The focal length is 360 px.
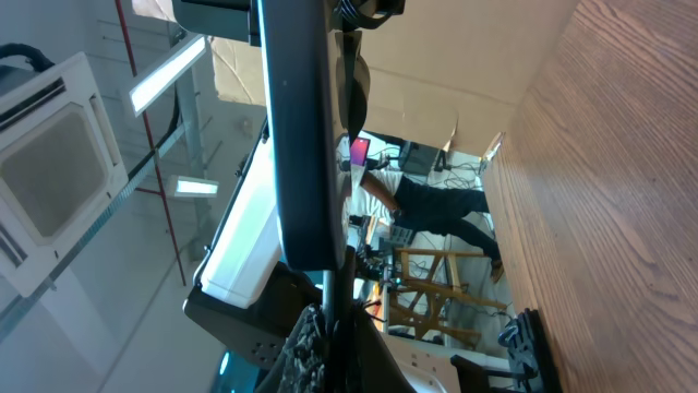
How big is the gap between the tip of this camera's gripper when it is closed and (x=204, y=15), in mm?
206

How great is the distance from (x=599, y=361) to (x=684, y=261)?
150 mm

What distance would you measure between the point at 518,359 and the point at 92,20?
11.992 feet

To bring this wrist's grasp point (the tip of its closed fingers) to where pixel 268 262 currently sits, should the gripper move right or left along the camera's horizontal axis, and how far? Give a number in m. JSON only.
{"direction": "left", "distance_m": 0.066}

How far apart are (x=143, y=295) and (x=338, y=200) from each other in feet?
16.179

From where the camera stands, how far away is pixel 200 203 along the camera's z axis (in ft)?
16.515

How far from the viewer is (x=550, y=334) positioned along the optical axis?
50.0 cm

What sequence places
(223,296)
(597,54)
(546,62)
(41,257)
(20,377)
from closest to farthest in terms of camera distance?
(223,296) < (597,54) < (546,62) < (41,257) < (20,377)

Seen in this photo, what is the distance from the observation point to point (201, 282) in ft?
1.087

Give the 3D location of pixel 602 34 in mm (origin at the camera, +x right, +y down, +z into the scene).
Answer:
(390, -244, 533)

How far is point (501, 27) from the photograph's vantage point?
65.3 cm

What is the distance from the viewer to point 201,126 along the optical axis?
14.512ft

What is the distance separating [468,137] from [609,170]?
1.217 feet

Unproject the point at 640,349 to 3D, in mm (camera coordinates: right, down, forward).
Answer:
(304, 160, 362)

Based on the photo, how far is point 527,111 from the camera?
0.705 metres

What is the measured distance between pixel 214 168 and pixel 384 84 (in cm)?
476.6

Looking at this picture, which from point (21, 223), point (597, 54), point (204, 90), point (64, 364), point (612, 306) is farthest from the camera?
point (204, 90)

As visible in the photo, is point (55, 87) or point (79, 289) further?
point (79, 289)

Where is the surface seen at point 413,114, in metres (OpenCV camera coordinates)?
(0.152, -0.180, 0.791)

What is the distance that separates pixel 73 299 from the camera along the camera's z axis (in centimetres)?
313.5

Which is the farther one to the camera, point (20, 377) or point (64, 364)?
point (64, 364)

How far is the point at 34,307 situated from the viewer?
8.980ft

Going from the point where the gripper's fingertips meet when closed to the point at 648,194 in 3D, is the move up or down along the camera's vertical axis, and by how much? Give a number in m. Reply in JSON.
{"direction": "up", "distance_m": 0.035}

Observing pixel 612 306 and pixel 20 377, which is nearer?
pixel 612 306

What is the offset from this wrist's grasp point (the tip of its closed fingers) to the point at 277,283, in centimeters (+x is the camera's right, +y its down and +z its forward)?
(-7.0, 5.7, 27.2)

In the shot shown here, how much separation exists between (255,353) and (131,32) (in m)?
3.771

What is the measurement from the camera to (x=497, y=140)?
796 millimetres
